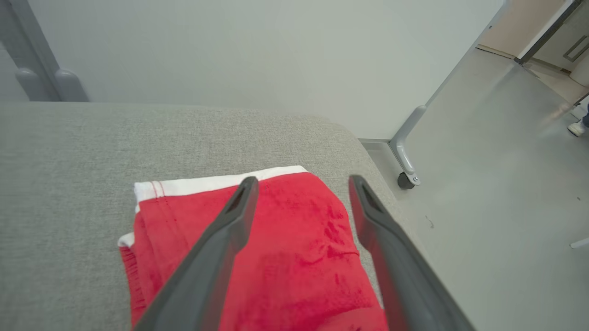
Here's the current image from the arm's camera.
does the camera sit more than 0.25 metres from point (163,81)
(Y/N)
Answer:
Y.
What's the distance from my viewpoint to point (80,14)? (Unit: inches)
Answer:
The range from the camera to point (80,14) is 14.8 inches.
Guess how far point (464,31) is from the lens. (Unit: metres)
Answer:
Point (464,31) appears at a camera distance of 0.588 metres.
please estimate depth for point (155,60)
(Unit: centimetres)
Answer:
Point (155,60) is at a depth of 47.1 centimetres.
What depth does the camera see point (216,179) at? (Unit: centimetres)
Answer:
From the lens, point (216,179) is about 18.7 centimetres away.
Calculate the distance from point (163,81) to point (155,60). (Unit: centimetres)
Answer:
The distance from point (163,81) to point (155,60) is 4.8 centimetres.
